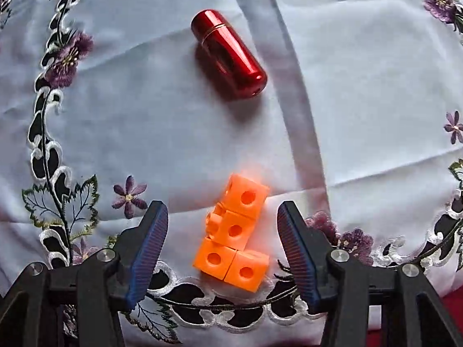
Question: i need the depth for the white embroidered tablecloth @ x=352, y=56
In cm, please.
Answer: Close to 17.0 centimeters.

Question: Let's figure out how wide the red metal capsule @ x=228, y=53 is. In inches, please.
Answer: Best guess: 1.0 inches.

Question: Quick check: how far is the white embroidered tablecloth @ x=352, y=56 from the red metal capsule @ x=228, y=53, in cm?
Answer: It's about 9.7 centimeters.

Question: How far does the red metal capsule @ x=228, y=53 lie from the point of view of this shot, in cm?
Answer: I'd say 16.0 centimeters.

